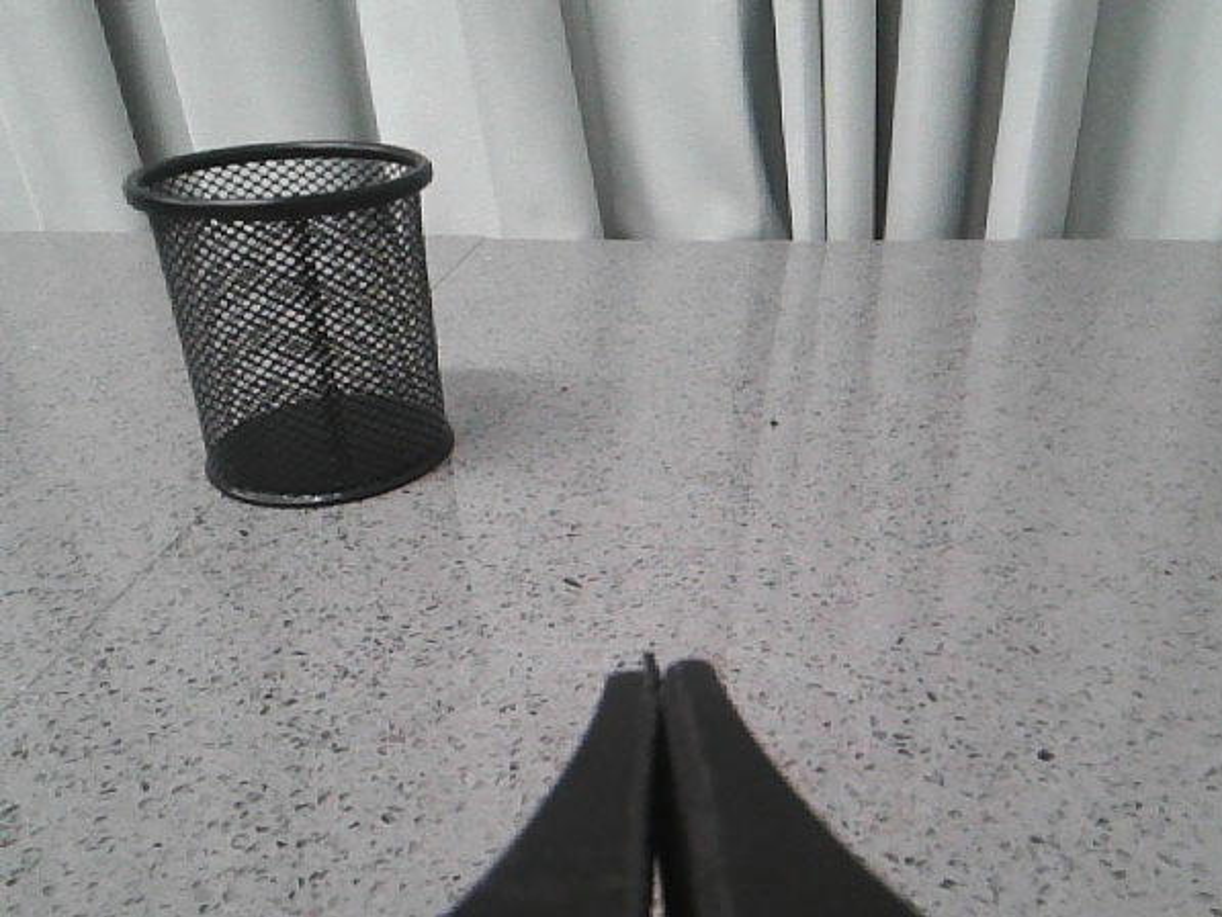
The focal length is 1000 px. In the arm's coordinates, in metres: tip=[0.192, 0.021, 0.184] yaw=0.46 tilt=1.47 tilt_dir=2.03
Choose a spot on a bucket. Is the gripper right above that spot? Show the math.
Bucket: pixel (303, 320)
Going straight down, the gripper lands: below the picture
Error right in the picture ≈ -0.104 m
Error up in the picture ≈ 0.199 m
Picture right, in the arm's axes = (cos(yaw), sin(yaw)) = (cos(0.46), sin(0.46)) = (0.896, 0.444)
Picture up, in the arm's axes = (-sin(yaw), cos(yaw)) = (-0.444, 0.896)
Move = error right × picture right + error up × picture up = -0.104 × (0.896, 0.444) + 0.199 × (-0.444, 0.896) = (-0.182, 0.132) m
Goal = tip + move = (0.192, 0.021) + (-0.182, 0.132) = (0.010, 0.153) m
Length of the move = √((-0.182)² + 0.132²) = 0.225 m
Lined up (within 0.02 m)? 0.225 ≥ 0.02, so no
